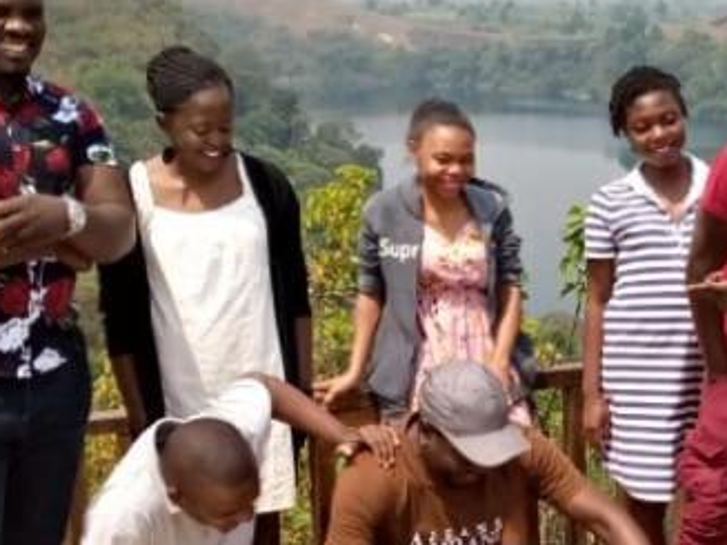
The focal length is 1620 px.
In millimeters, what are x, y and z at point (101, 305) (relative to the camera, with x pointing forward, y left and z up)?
(3070, 476, -62)

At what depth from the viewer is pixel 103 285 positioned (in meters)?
3.07

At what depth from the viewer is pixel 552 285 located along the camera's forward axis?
71.5m

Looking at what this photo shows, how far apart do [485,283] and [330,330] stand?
961cm

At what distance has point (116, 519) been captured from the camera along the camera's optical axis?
2717mm

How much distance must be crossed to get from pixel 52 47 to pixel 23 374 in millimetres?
72616

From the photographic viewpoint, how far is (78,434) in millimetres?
2947

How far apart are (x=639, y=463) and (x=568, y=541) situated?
734 mm

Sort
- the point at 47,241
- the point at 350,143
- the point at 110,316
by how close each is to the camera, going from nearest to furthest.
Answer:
the point at 47,241, the point at 110,316, the point at 350,143

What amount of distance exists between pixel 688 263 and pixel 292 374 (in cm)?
86

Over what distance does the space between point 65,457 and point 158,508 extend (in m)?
0.26

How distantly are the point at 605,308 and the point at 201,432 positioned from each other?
4.18ft

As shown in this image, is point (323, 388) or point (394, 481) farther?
point (323, 388)

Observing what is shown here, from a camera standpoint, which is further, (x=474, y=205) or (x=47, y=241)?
(x=474, y=205)

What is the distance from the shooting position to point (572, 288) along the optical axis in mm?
10583

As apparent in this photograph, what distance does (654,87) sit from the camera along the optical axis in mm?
3461

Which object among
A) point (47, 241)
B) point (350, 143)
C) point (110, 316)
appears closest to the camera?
point (47, 241)

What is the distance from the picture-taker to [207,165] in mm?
3067

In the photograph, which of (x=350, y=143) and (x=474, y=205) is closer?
(x=474, y=205)

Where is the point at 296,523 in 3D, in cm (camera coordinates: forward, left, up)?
(1623, 64, -248)

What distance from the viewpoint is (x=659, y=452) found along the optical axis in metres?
3.52

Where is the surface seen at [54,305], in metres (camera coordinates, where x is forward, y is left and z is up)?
(2.80, 0.51, -0.06)

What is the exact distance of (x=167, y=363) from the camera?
10.1 ft
